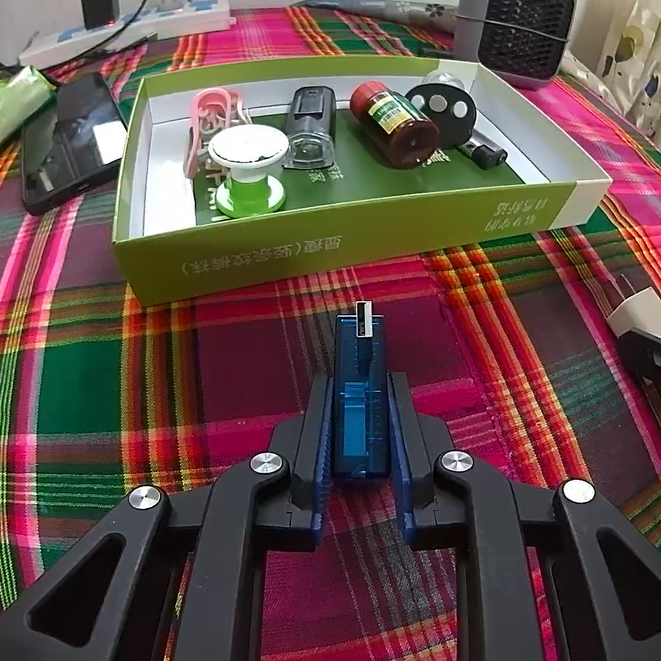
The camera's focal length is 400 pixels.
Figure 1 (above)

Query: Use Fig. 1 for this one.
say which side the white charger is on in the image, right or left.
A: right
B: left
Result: A
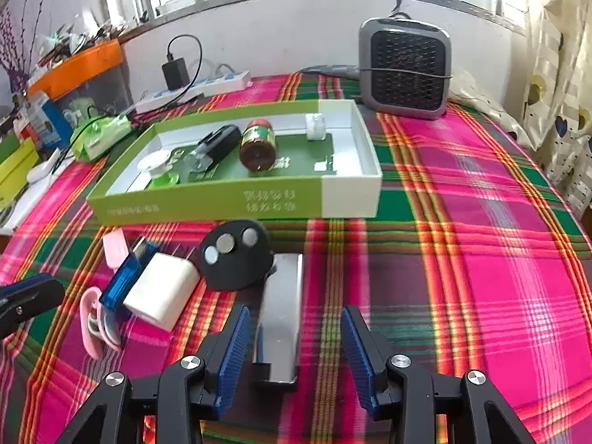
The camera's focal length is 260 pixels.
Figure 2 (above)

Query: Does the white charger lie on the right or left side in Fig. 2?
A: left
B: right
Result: A
